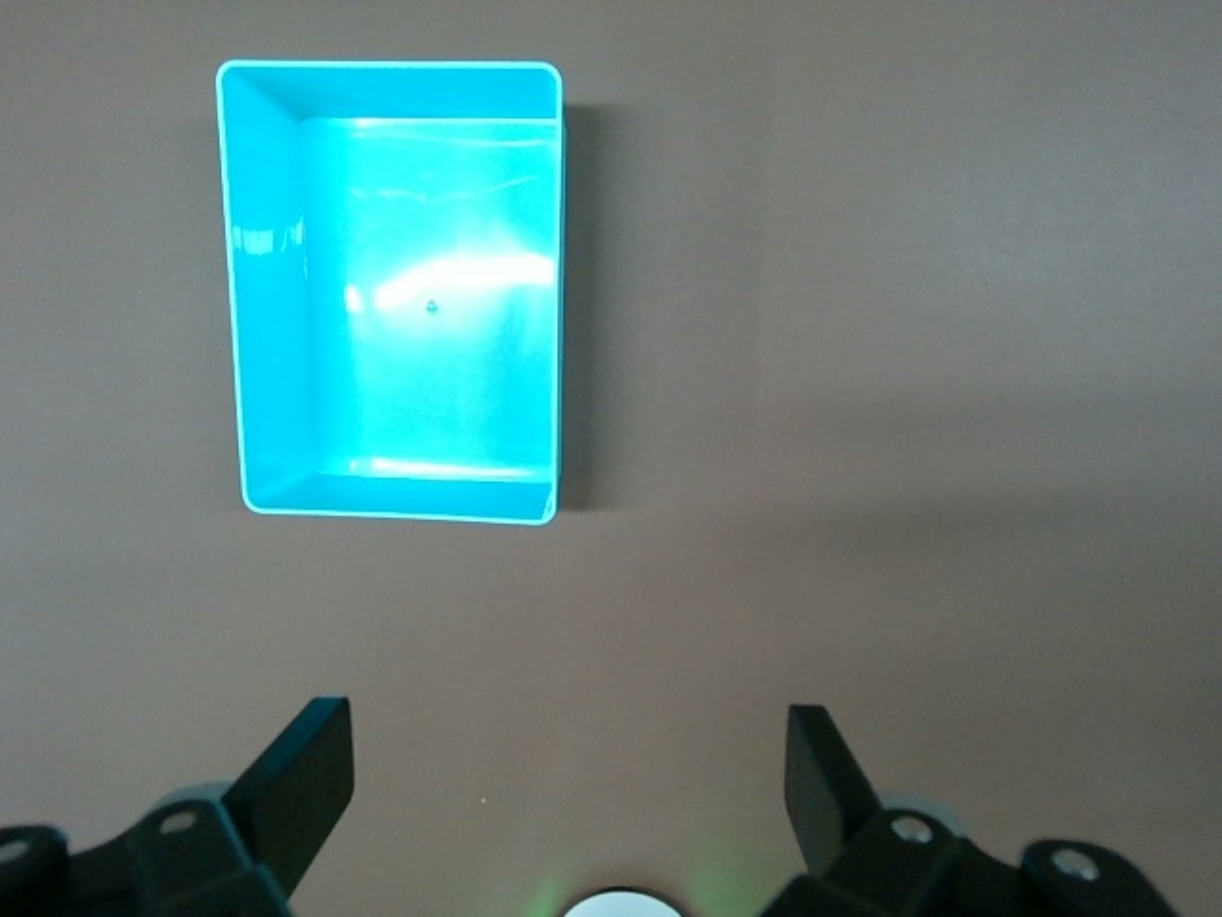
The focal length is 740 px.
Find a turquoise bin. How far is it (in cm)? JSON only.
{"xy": [396, 190], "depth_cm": 61.2}
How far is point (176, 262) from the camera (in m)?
0.63
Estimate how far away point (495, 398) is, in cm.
63.8
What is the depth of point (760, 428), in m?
0.63
